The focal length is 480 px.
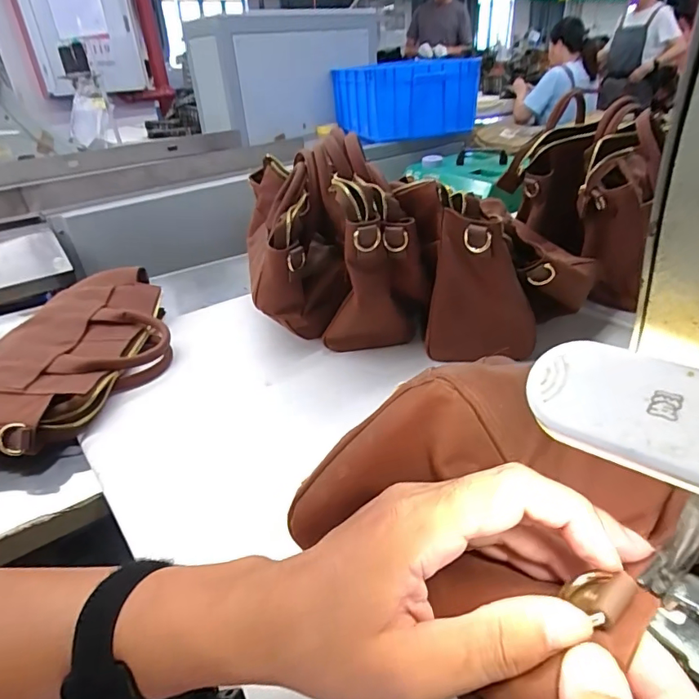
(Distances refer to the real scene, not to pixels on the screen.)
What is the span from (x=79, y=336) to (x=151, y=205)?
1.979 ft

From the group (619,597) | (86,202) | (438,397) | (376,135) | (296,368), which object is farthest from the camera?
(376,135)

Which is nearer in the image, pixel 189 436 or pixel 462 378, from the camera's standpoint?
pixel 462 378

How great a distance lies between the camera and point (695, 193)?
0.095m

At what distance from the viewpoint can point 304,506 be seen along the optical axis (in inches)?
9.72

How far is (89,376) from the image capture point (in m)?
0.517

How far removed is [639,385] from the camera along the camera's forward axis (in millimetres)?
105

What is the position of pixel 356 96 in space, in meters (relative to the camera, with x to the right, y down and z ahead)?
(0.023, -0.855, 1.621)

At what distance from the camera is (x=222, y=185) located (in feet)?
3.837

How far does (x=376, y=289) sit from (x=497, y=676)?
1.338 feet

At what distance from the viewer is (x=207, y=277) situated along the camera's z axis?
883 mm

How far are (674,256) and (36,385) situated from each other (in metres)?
0.560

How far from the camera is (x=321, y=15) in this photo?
1.661 metres

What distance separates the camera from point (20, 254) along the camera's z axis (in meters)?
0.955

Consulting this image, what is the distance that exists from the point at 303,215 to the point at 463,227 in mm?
186

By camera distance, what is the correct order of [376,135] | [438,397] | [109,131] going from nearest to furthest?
[438,397], [376,135], [109,131]

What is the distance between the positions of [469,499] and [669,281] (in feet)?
0.337

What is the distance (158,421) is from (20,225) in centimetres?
74.5

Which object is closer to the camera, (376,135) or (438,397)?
(438,397)

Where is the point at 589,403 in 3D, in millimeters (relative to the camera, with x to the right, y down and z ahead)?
(55, 12, 109)

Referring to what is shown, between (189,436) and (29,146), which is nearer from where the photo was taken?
(189,436)

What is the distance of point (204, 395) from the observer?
0.542 metres

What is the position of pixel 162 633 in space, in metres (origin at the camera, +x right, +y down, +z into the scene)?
(-0.081, 0.123, 0.207)
